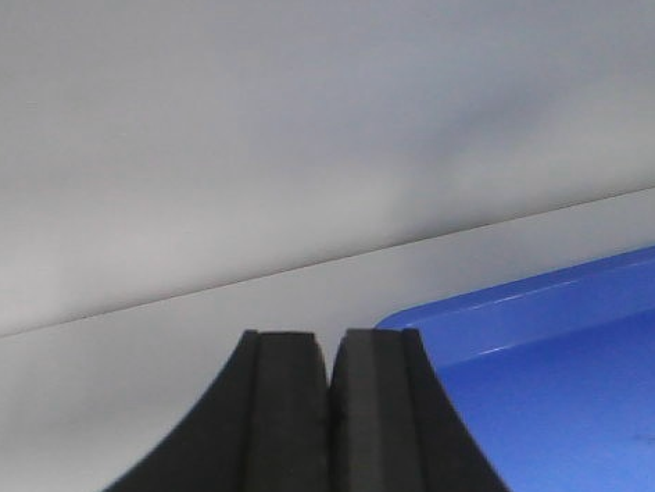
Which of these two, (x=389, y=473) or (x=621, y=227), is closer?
(x=389, y=473)

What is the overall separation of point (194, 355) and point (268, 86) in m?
0.19

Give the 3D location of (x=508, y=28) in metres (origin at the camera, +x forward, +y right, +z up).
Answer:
(0.504, 0.135, 0.163)

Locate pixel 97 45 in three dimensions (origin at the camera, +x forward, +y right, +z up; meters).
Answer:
(0.441, -0.149, 0.130)

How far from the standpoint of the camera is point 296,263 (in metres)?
0.54

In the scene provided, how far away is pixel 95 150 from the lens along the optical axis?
0.47 meters

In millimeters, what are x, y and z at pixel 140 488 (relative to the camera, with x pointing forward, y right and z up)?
(75, -20, -25)

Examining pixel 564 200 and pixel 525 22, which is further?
pixel 564 200

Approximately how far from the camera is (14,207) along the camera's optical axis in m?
0.47

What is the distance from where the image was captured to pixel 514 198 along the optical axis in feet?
1.86

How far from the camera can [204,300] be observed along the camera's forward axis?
0.51m

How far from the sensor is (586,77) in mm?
536

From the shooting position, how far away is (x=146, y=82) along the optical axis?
0.46 meters

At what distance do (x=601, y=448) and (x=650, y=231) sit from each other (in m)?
0.24

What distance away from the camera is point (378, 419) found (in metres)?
0.09

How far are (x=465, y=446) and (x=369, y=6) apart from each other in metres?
0.43

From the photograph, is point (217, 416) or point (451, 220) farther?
point (451, 220)

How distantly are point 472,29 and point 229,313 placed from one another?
0.892 ft

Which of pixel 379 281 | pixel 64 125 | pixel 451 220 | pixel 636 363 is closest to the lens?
pixel 636 363

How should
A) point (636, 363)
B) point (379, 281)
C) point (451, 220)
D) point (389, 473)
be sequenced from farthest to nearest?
point (451, 220), point (379, 281), point (636, 363), point (389, 473)

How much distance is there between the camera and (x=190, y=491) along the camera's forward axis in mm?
74

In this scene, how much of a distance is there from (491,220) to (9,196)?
0.37m

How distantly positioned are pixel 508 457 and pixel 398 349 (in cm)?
25.4
